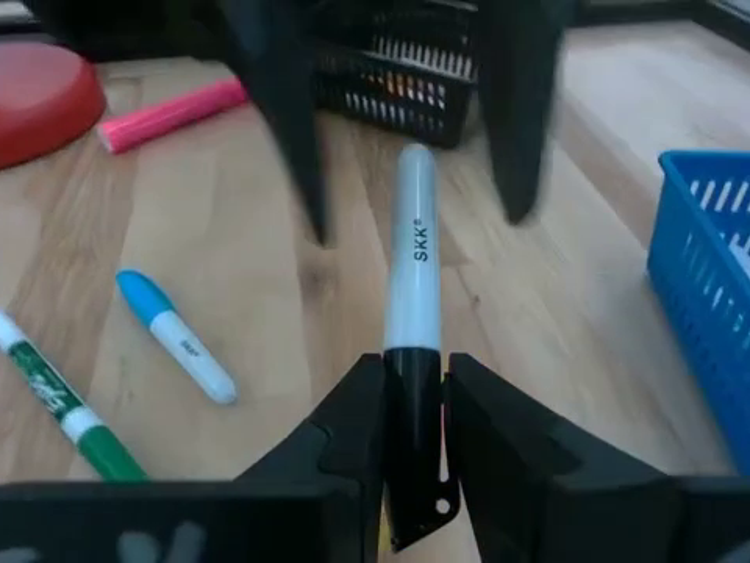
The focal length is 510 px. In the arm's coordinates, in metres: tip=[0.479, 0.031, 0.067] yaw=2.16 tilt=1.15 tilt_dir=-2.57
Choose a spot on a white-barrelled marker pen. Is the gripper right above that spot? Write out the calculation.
White-barrelled marker pen: at (413, 266)
Where the gripper would land: (417, 371)
Gap right in the image ≈ -0.002 m
Gap up in the image ≈ 0.016 m
Image right, in the arm's axes = (cos(yaw), sin(yaw)) = (cos(2.16), sin(2.16)) = (-0.556, 0.831)
Image up, in the arm's axes = (-sin(yaw), cos(yaw)) = (-0.831, -0.556)
Move = gap right × image right + gap up × image up = -0.002 × (-0.556, 0.831) + 0.016 × (-0.831, -0.556) = (-0.012, -0.011) m
Target = tip + move = (0.479, 0.031) + (-0.012, -0.011) = (0.467, 0.020) m
Distance to move = √((-0.012)² + (-0.011)²) = 0.016 m
Lined up (within 0.02 m)? 0.016 < 0.02, so yes
